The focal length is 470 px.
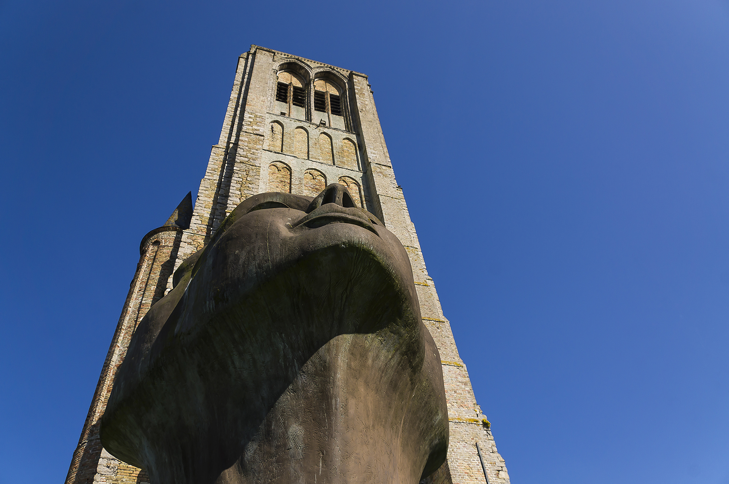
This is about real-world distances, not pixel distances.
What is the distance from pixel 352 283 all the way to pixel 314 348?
48cm

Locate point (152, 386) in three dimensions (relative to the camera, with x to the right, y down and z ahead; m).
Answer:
(-1.44, 0.99, 3.18)

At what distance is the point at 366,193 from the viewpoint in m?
14.0

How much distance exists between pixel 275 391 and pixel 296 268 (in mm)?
770

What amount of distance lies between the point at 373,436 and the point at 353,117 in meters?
16.5

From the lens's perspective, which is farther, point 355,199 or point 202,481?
point 355,199

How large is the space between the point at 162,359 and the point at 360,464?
4.83 ft

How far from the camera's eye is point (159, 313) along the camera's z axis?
3631mm

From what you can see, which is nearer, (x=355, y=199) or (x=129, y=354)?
(x=129, y=354)

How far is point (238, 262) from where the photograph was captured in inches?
118

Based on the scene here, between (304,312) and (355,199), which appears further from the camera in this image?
(355,199)

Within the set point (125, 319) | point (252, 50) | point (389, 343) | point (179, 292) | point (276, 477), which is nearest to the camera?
point (276, 477)

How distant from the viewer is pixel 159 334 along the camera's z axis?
333 cm

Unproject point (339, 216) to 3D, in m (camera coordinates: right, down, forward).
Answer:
(-0.16, -0.17, 3.09)

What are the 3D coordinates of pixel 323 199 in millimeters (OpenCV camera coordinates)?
(-324, -336, 3672)

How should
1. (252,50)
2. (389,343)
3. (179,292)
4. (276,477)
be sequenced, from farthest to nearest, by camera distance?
(252,50) → (179,292) → (389,343) → (276,477)

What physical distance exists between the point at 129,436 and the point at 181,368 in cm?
90

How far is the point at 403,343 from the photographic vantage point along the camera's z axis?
127 inches

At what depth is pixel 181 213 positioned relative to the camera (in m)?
15.5

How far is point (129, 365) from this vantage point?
3434 mm

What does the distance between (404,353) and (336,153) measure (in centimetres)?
1253

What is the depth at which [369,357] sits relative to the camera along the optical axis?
3.11 m

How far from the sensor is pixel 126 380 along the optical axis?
3.35 metres
